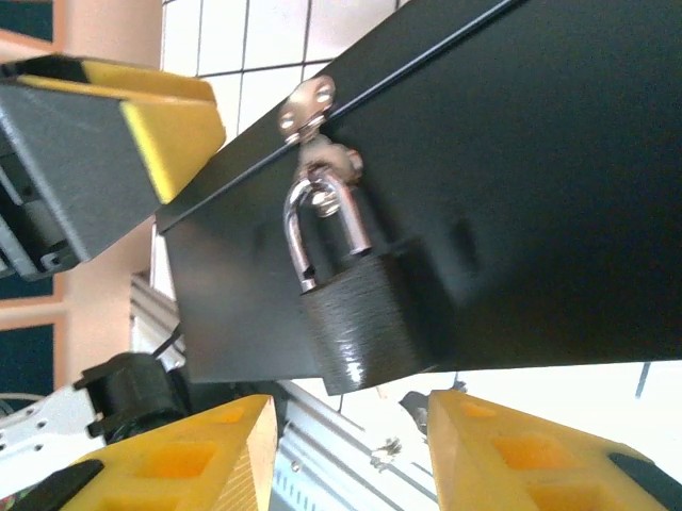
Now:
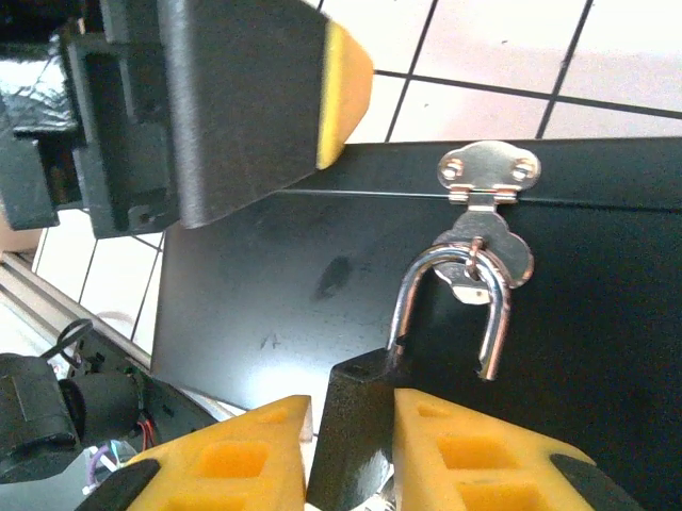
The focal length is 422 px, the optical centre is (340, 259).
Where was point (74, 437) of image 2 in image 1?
[179, 410]
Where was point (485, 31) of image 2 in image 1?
out of view
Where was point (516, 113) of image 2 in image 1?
hidden
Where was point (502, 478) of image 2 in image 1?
on the gripper
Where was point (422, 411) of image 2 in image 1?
on the gripper
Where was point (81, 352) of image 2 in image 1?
[189, 346]
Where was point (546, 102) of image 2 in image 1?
hidden
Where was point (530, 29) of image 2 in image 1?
out of view
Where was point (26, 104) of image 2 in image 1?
out of view
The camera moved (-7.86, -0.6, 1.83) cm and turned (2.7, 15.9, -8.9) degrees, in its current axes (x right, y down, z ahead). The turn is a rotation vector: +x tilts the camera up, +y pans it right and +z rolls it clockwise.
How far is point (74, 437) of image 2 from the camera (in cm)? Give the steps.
In image 1: (179, 410)
Lens distortion: small
Corrected for the turn = (179, 410) rotated by (-2.7, -15.9, 8.9) degrees = (-10, 420)
Parallax in x = -10 - 74 = -84 px
Pixels from centre = -10 - 340 = -350 px
Depth = (focal length × move right - pixels from centre × move ahead) / parallax = (422 × (-7.86) - (-350) × 1.83) / (-84) = (-3316.92 - (-640.5)) / (-84) = -2676.42 / (-84) = 31.9 cm
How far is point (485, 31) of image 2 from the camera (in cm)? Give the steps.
In image 1: out of view, so can't triangulate
Depth ≈ 28.2 cm
